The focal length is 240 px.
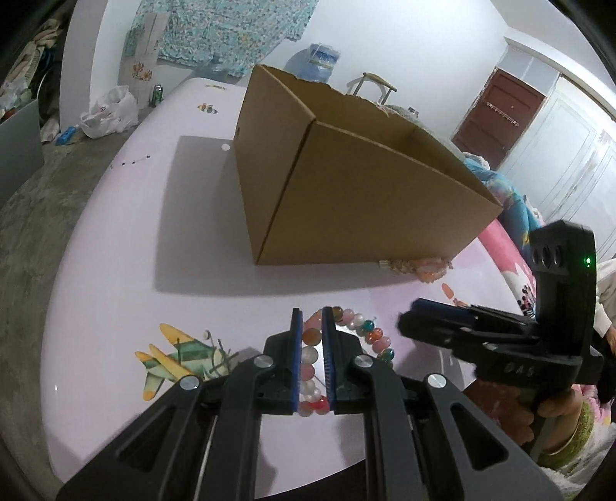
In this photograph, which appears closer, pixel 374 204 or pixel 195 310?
pixel 195 310

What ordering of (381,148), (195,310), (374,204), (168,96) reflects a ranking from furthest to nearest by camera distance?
(168,96) > (374,204) > (195,310) > (381,148)

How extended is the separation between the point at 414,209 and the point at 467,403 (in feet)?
0.54

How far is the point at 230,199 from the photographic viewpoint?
21.8 cm

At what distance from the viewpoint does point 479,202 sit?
201mm

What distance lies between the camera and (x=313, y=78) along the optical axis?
4.744 ft

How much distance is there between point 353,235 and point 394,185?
0.06 metres

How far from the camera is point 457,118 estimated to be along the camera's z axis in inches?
84.37

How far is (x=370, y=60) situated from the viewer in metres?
1.50

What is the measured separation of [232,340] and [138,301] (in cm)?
6.9

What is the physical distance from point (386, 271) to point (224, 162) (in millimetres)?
223

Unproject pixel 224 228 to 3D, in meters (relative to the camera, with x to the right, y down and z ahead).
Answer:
(-0.071, -0.027, 0.193)

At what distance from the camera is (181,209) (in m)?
0.19

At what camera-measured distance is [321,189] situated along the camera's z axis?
13.8cm

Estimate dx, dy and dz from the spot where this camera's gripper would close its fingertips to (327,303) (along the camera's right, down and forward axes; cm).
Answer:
(1.6, 0.0, 5.8)

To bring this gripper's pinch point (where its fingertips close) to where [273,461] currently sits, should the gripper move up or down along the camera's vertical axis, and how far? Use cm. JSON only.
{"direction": "down", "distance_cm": 8.3}

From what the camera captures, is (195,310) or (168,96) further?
(168,96)

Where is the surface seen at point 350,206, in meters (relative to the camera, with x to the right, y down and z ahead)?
(0.029, -0.037, 0.158)

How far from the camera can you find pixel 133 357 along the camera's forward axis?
0.10 metres

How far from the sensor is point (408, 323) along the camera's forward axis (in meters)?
0.13

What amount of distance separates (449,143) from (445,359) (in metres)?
1.05

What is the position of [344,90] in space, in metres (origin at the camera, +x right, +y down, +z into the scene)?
(0.327, -1.535, 1.743)

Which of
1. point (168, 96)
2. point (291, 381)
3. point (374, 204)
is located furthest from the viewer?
point (168, 96)

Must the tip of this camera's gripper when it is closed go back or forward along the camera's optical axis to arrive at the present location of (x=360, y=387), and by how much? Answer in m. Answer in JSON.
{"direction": "back", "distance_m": 0.063}

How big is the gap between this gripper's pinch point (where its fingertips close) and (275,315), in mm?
42

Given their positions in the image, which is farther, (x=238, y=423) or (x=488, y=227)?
(x=488, y=227)
